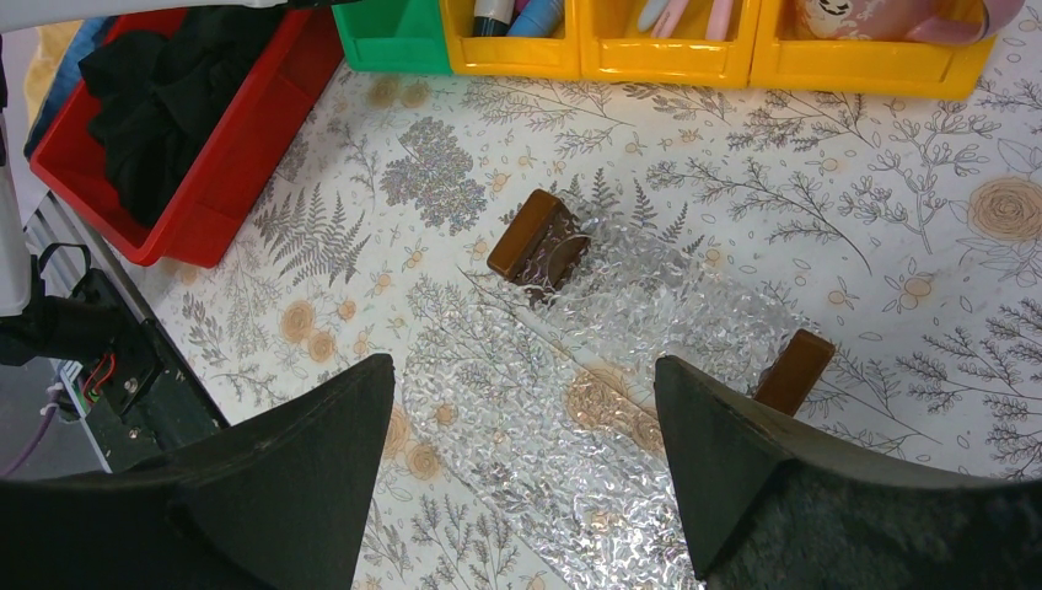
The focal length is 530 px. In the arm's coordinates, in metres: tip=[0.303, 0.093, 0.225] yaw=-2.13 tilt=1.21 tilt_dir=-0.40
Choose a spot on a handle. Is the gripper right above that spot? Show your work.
Handle: pixel (943, 31)
Going straight down, the gripper lands at: (657, 422)
Gap right in the image ~ 0.183 m
Gap up in the image ~ 0.204 m
Image right, in the arm's axes = (cos(yaw), sin(yaw)) = (cos(-2.13), sin(-2.13)) = (-0.531, -0.848)
Image up, in the arm's axes = (-sin(yaw), cos(yaw)) = (0.848, -0.531)
Move = gap right * image right + gap up * image up = 0.183 * (-0.531, -0.848) + 0.204 * (0.848, -0.531) = (0.076, -0.264) m
Target = tip + move = (0.303, 0.093) + (0.076, -0.264) = (0.379, -0.171) m
Length of the move = sqrt(0.076**2 + (-0.264)**2) = 0.275 m
Lined up (within 0.02 m)? 0.275 >= 0.02, so no
